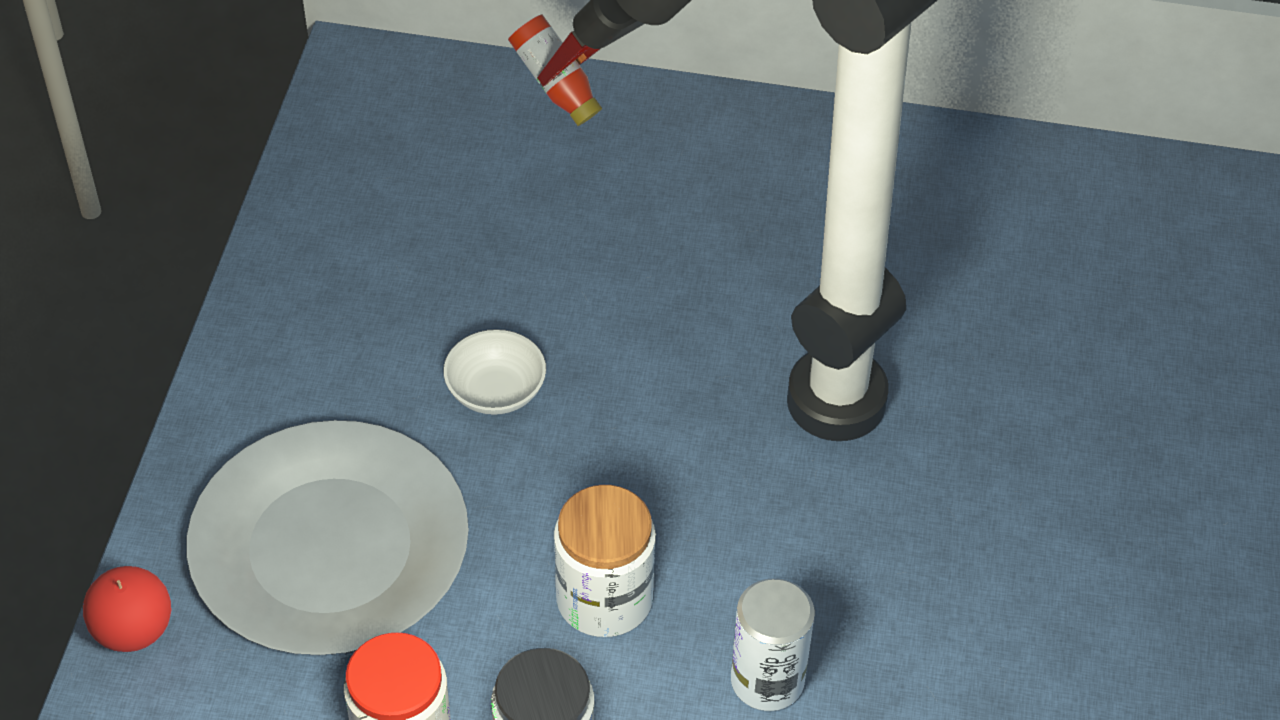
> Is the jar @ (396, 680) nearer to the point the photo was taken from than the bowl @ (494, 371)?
Yes.
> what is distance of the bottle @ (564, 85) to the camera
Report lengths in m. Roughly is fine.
About 2.1m.
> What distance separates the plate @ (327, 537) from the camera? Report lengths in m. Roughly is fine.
About 2.1m.
